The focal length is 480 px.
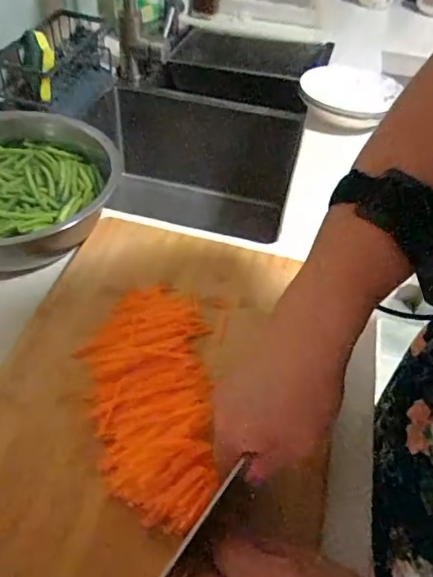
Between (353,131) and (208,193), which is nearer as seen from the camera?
(353,131)

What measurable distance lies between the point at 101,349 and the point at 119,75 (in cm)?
66.3

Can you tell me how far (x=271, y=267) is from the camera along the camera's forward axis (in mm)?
552

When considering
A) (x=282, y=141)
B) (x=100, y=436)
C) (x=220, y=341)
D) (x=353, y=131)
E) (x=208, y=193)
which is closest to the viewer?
(x=100, y=436)

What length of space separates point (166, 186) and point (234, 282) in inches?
20.90

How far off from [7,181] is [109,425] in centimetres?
34.3

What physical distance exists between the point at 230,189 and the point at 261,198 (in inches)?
2.66

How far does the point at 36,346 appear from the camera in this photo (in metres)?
0.444

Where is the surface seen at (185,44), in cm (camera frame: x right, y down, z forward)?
(-7.5, -56.5, 108.1)

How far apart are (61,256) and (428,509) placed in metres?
0.422

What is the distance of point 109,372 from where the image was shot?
0.422m

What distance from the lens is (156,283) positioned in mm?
517

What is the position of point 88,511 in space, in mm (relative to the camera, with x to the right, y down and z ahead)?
(-96, 165, 355)

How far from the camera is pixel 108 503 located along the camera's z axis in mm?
358

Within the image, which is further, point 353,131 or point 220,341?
point 353,131

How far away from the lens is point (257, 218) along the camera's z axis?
3.309 feet

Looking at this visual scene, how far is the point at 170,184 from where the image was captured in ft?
3.288

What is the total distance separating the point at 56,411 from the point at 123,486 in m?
0.091

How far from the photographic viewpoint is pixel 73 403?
406 mm

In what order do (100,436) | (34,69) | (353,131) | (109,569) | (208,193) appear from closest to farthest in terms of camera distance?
(109,569) → (100,436) → (34,69) → (353,131) → (208,193)

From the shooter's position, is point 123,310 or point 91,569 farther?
point 123,310

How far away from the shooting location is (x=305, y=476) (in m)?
0.368

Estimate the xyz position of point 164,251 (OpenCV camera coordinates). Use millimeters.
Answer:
(-62, -44, 554)
